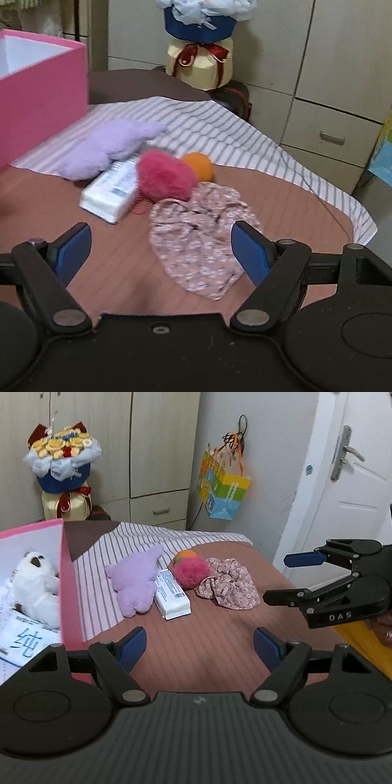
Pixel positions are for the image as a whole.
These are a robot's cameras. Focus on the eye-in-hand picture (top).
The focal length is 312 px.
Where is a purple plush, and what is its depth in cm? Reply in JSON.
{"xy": [110, 147], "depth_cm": 31.6}
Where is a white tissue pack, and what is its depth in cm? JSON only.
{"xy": [110, 193], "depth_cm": 28.9}
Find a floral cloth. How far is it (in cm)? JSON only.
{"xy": [198, 247], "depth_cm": 23.9}
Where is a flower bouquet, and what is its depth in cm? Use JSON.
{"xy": [202, 9], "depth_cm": 66.2}
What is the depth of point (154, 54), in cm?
105.4
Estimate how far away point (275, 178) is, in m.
0.36
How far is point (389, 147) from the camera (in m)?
0.51
